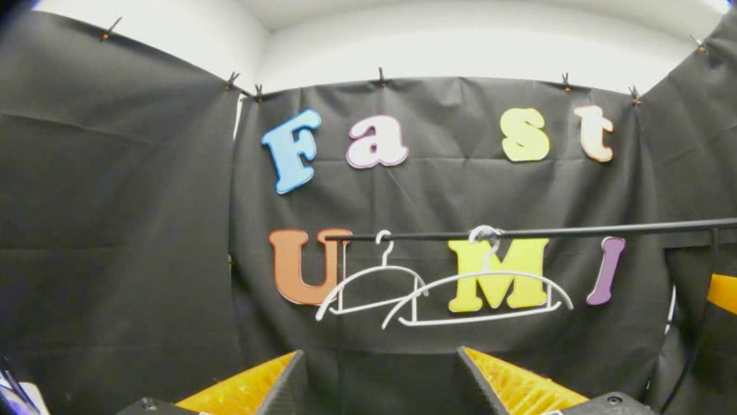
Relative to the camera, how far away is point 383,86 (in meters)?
1.05

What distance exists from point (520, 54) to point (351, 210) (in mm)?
1307

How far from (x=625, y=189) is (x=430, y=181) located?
0.69 metres

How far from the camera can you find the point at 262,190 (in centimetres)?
104.4

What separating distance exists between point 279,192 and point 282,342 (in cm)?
61.9

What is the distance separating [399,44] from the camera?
1.51 metres

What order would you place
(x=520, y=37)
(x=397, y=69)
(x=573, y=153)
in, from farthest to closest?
(x=520, y=37)
(x=397, y=69)
(x=573, y=153)

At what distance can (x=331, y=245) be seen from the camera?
0.97 meters

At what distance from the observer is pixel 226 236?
972mm

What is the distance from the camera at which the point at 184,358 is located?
68.8cm

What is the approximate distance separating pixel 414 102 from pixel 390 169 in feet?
1.02

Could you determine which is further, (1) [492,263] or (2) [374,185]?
(2) [374,185]

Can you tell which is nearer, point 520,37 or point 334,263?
point 334,263

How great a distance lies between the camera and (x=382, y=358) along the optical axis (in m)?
0.85

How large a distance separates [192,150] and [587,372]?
5.424 ft

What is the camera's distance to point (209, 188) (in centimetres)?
93.9

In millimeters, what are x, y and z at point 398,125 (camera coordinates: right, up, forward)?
(102, 332, 1013)

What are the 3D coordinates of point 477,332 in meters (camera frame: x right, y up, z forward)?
(0.340, -0.439, 0.805)

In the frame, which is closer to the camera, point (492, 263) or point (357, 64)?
point (492, 263)

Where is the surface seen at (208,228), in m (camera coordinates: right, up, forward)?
(-0.551, -0.071, 0.910)

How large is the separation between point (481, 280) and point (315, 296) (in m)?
0.55

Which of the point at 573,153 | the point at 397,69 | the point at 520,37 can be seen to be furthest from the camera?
the point at 520,37

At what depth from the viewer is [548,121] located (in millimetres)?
874
